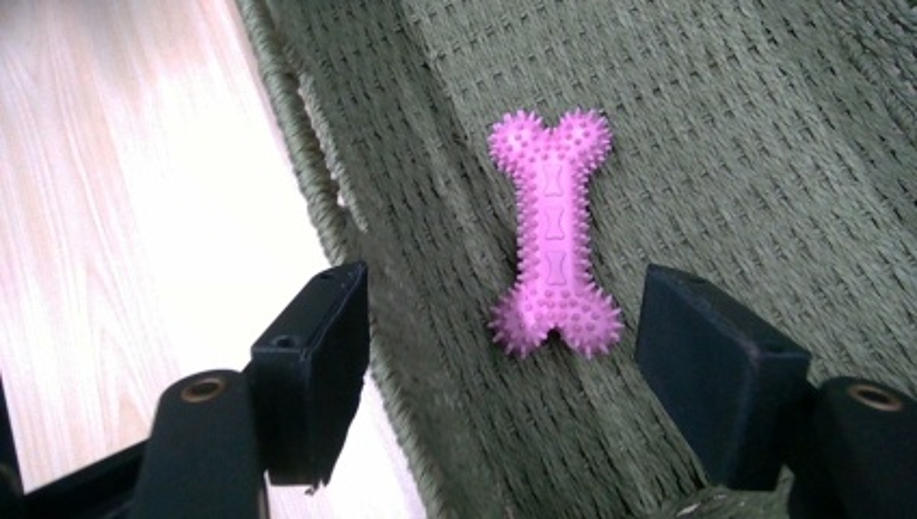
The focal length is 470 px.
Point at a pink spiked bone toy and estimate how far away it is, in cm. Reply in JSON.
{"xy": [548, 156], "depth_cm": 21.9}
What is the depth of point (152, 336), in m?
0.267
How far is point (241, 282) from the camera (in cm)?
26.5
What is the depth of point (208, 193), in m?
0.279
